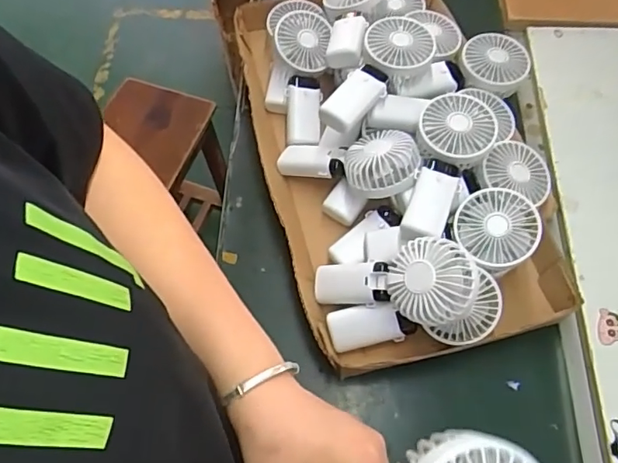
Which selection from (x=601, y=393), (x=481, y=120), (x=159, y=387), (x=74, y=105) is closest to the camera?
(x=159, y=387)

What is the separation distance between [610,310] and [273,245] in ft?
1.28

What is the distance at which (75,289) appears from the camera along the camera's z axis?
20.0 centimetres

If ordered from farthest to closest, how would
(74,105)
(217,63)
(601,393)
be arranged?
(217,63) → (601,393) → (74,105)

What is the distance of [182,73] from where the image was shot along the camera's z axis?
1839 millimetres

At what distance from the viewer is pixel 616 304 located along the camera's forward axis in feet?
1.94

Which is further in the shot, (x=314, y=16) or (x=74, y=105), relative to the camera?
(x=314, y=16)

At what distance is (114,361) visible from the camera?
20.5 centimetres

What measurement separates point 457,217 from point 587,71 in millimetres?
343

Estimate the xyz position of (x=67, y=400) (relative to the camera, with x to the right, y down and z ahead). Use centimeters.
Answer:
(-8.6, 6.0, 18.8)

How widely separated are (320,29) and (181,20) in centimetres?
119.2

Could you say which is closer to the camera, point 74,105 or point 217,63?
point 74,105

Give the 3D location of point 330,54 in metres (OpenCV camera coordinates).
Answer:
(0.027, -0.223, 0.664)

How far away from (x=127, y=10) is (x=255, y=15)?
47.06 inches

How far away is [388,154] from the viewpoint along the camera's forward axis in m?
0.60

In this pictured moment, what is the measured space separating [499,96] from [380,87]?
176 mm

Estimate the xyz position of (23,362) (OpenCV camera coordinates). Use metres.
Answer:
(-0.097, 0.045, 0.179)

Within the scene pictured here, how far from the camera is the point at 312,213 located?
67.0 centimetres

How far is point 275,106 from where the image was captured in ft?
2.39

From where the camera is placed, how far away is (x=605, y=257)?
0.61 m

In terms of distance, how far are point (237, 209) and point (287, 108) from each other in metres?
0.16

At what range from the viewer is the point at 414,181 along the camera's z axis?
591mm

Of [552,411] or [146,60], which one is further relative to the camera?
[146,60]
